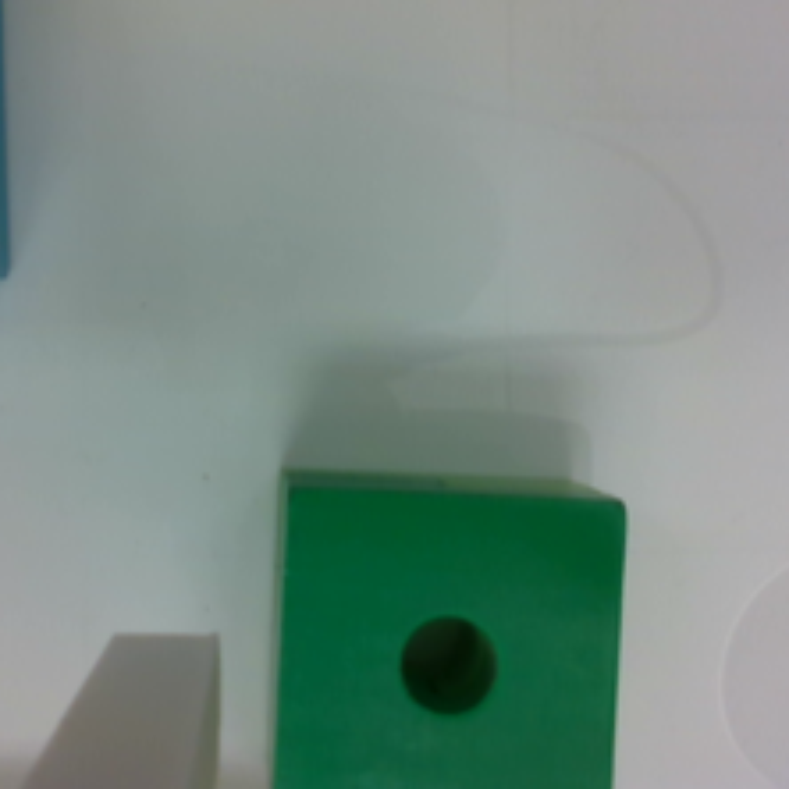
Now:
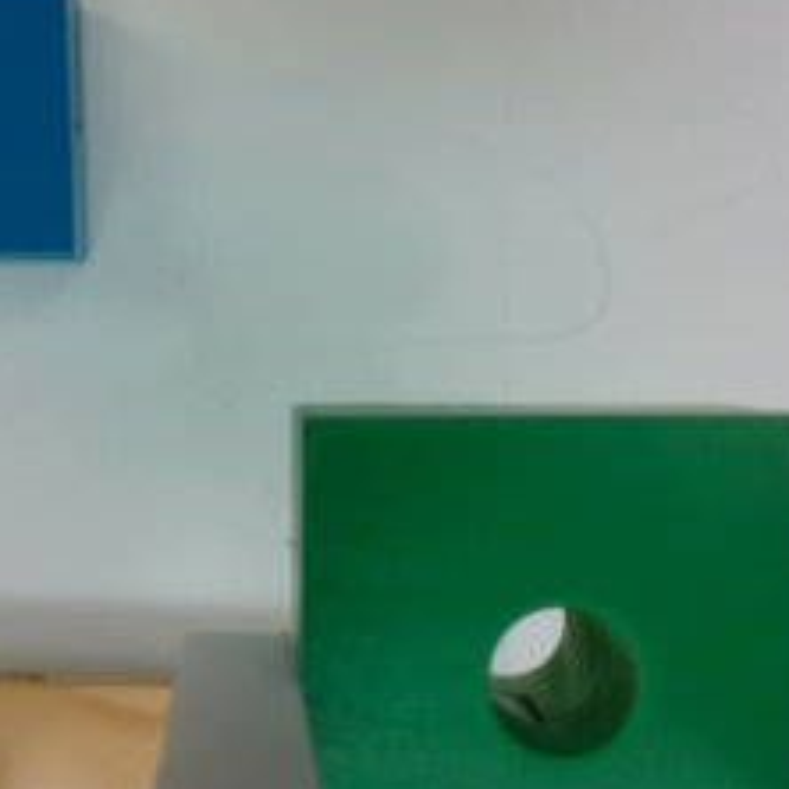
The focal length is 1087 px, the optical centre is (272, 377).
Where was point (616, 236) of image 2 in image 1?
[748, 237]
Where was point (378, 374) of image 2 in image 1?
[417, 430]
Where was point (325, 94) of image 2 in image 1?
[342, 38]
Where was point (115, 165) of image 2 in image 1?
[48, 138]
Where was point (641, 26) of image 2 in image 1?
out of view
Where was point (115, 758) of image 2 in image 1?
out of view
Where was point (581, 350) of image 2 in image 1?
[698, 395]
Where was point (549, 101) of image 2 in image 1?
[655, 48]
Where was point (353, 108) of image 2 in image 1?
[382, 58]
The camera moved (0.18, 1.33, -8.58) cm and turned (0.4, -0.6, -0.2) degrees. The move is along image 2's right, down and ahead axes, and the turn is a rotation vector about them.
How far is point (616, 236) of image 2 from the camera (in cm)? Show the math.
In image 1: (748, 237)
Lens distortion: small
Without the rotation = (748, 237) rotated by (-0.4, 0.6, 0.2) degrees = (762, 246)
Shift in x = 762 − 616 = 146 px
Pixels from centre = 762 − 272 = 490 px
Depth = (focal length × move right − pixels from centre × move ahead) ÷ shift = (1087 × 0.18 − 490 × (-8.58)) ÷ 146 = (195.66 − (-4204.2)) ÷ 146 = 4399.86 ÷ 146 = 30.1 cm
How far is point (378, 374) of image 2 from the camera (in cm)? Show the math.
In image 1: (417, 430)
Lens distortion: small
Without the rotation = (417, 430) rotated by (-0.4, 0.6, 0.2) degrees = (428, 438)
Shift in y = 438 − 374 = 64 px
Pixels from centre = 438 − 377 = 61 px
Depth = (focal length × move down − pixels from centre × move ahead) ÷ shift = (1087 × 1.33 − 61 × (-8.58)) ÷ 64 = (1445.71 − (-523.38)) ÷ 64 = 1969.09 ÷ 64 = 30.8 cm
